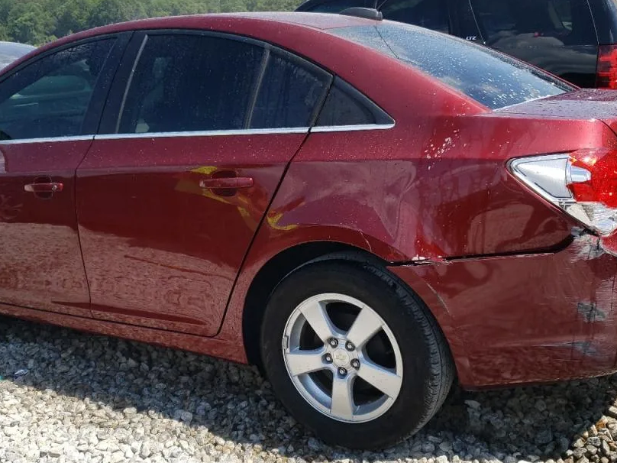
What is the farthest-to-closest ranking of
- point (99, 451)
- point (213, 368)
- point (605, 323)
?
point (213, 368)
point (99, 451)
point (605, 323)

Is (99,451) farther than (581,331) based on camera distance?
Yes

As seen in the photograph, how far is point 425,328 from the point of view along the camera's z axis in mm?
2988

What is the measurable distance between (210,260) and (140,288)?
18.2 inches

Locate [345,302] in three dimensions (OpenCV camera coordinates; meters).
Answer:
(0.14, 0.27, 3.13)

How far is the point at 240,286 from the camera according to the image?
338 centimetres

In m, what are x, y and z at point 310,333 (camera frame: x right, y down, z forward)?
(0.01, 0.41, 3.35)

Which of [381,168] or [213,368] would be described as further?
[213,368]

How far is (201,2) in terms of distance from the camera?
54.7 meters

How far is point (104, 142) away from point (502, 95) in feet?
5.76

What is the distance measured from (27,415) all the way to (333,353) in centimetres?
152

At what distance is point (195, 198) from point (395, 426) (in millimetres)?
1212

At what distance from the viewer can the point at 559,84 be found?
3814mm

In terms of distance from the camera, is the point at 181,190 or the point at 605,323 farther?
the point at 181,190

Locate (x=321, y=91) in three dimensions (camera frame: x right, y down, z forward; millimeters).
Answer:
(48, -546, 3253)

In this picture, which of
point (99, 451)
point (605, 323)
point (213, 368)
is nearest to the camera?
point (605, 323)

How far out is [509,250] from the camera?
111 inches

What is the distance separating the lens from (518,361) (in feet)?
9.67

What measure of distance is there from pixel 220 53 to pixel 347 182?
3.15 ft

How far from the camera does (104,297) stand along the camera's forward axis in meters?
3.84

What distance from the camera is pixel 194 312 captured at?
11.7 ft

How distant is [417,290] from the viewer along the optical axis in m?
2.97

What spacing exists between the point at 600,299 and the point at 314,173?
1.10 m
